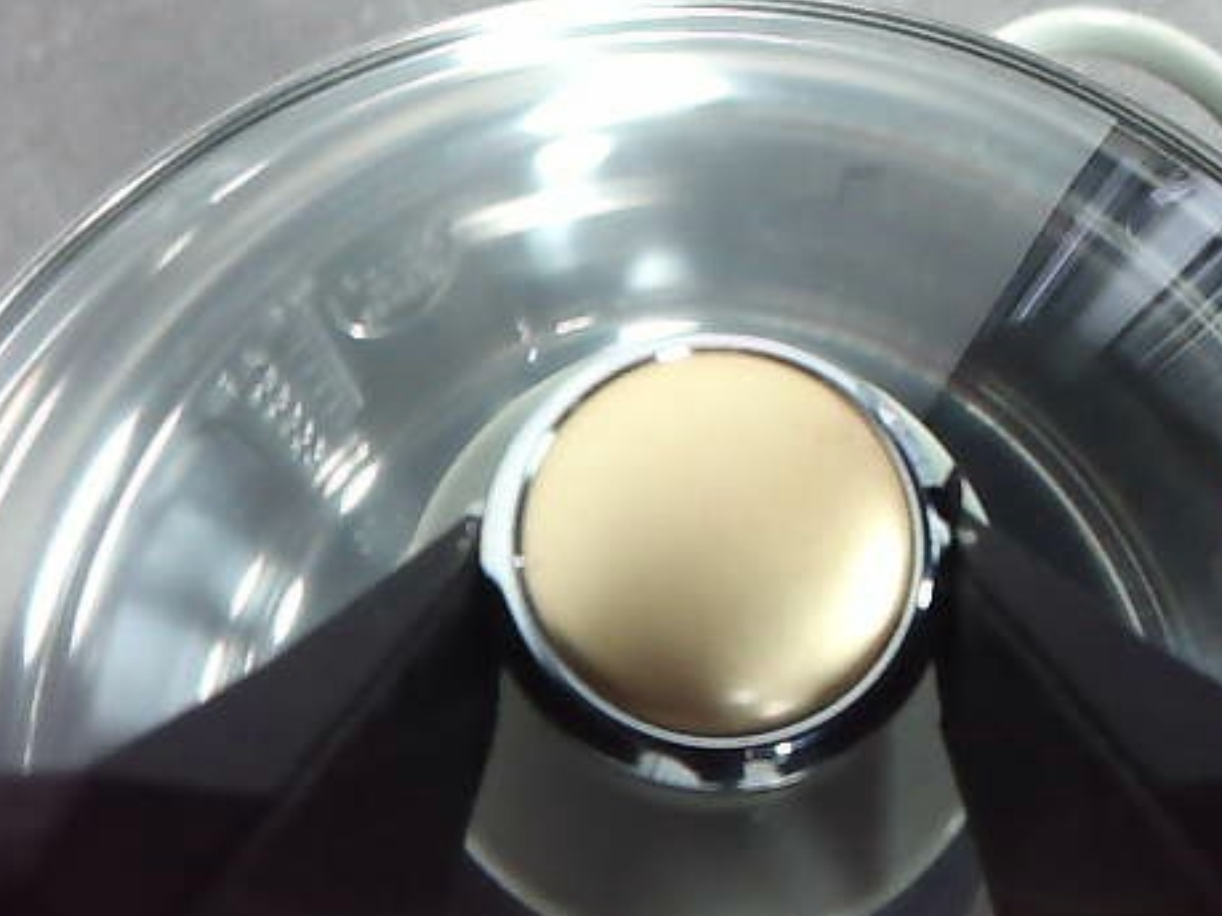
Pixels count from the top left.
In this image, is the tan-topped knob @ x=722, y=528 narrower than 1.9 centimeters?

no

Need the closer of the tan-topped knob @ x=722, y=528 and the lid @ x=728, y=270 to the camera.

tan-topped knob

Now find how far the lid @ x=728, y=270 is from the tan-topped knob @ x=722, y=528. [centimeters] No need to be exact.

12

